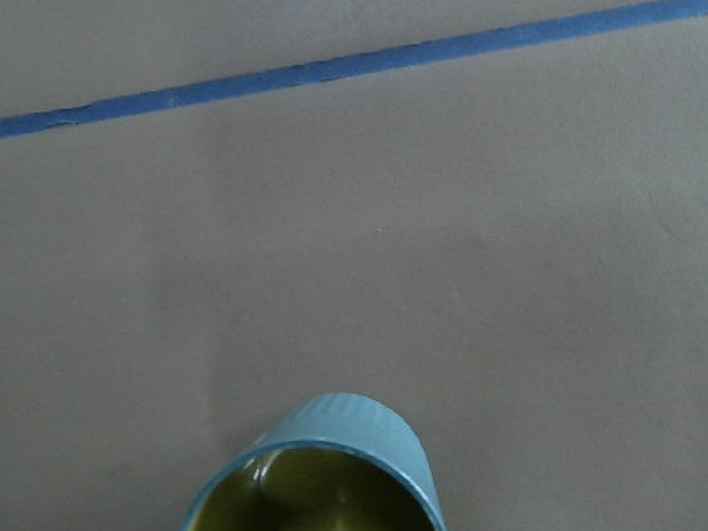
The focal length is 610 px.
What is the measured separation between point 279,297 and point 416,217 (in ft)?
0.24

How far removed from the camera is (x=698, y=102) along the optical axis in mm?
274

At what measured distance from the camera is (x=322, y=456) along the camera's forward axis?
0.28 metres

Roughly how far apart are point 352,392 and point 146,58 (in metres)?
0.19

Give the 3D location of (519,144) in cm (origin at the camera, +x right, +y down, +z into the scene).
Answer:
(7.4, -5.4, 27.8)

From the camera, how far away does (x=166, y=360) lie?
0.28 meters

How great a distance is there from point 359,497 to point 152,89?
21.3 centimetres

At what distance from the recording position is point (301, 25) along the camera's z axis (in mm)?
288

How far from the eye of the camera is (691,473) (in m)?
0.27

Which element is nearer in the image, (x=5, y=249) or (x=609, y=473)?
(x=609, y=473)

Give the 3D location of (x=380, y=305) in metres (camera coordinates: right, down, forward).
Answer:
(0.012, 0.018, 0.278)

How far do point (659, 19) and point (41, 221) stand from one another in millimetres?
301

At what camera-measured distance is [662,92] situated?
0.902 feet

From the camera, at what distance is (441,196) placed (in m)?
0.28

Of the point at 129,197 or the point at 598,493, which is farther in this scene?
the point at 129,197

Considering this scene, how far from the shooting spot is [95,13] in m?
0.29

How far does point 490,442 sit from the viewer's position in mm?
272

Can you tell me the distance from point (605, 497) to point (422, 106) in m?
0.19

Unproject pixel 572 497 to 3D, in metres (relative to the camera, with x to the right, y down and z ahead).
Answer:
(0.094, 0.100, 0.268)

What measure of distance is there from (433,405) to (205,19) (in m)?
0.21
